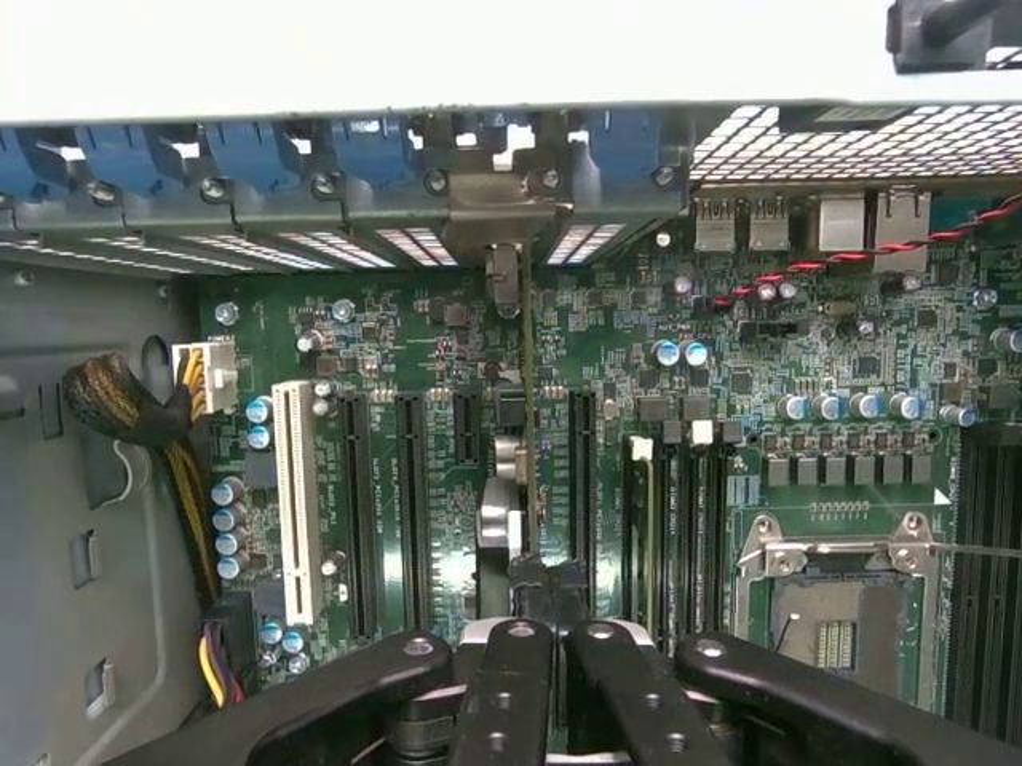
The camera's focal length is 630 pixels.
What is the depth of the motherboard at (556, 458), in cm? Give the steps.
Real span ≈ 27.4 cm
Opposite edges: (213, 450), (960, 469)
Apparent span = √((960 - 213)² + (469 - 450)²) = 747 px
Depth = focal length · real span / apparent span = 630 · 27.4 / 747 = 23.1 cm
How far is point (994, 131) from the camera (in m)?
0.14
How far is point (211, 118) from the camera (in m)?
0.07
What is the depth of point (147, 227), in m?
0.12
